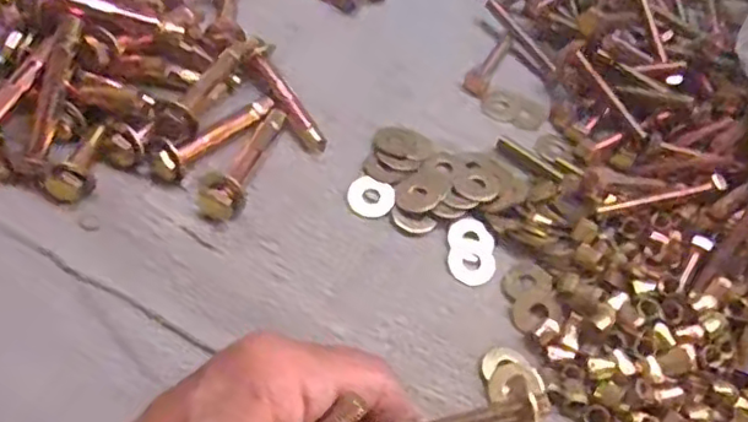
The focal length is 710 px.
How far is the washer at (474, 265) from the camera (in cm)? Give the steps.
Endpoints: (446, 264), (496, 264)
Real size ≈ 2.2 cm
Apparent size = 496 − 446 = 50 px
Distance from the camera = focal length × real size ÷ apparent size = 710 × 2.2 ÷ 50 = 31.2 cm
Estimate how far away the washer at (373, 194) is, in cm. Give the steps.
Endpoints: (346, 197), (395, 197)
Real size ≈ 2.2 cm
Apparent size = 395 − 346 = 49 px
Distance from the camera = focal length × real size ÷ apparent size = 710 × 2.2 ÷ 49 = 31.9 cm
